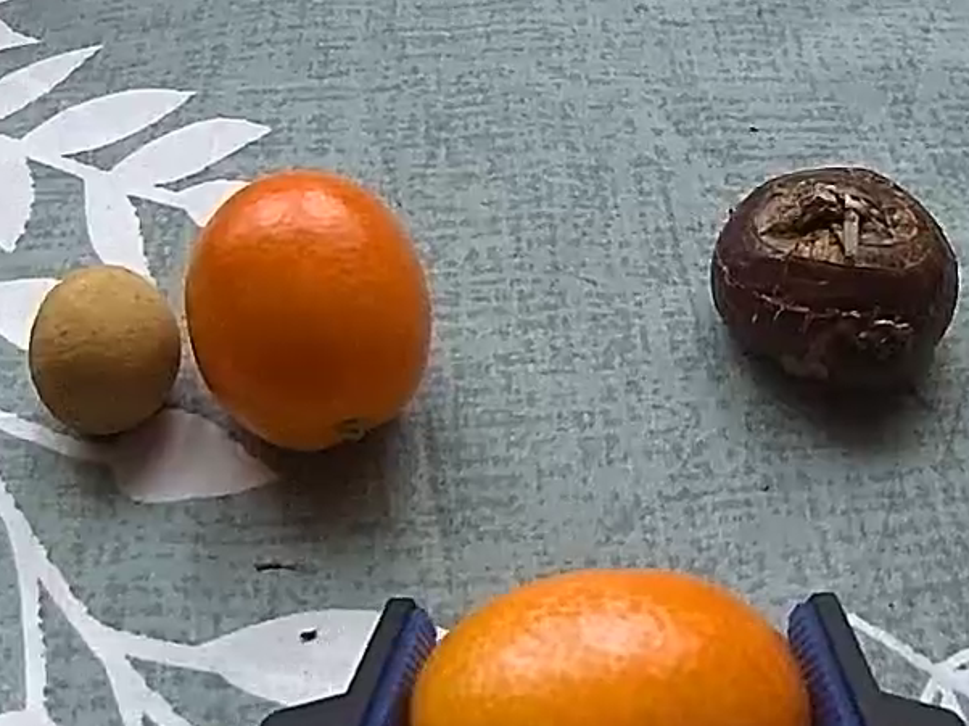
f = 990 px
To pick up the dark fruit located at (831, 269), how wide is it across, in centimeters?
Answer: About 4cm, judging by the image.
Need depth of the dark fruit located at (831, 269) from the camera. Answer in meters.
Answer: Depth: 0.15m.
